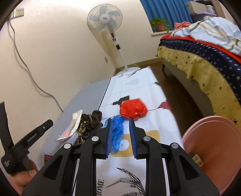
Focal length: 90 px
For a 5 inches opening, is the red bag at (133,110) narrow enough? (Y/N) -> Y
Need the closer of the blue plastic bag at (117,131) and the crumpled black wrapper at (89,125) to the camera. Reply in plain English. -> Should be the blue plastic bag.
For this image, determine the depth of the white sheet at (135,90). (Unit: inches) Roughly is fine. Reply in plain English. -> Approximately 14 inches.
